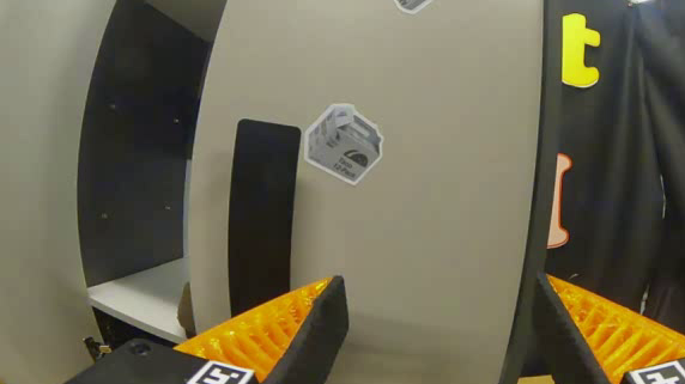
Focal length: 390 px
Which is closer to where the photo was taken from, pixel (374, 4) or pixel (628, 215)?
Pixel (374, 4)
Would you say pixel (183, 125) or pixel (630, 132) is farther from the camera?
Pixel (630, 132)
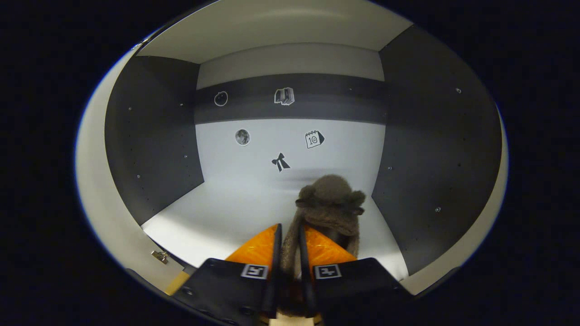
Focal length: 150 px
Which is closer to where the photo was taken from, pixel (215, 247) or pixel (265, 168)?
Pixel (215, 247)
Would you say pixel (195, 252) or pixel (330, 146) is farther from the camera?
Pixel (330, 146)
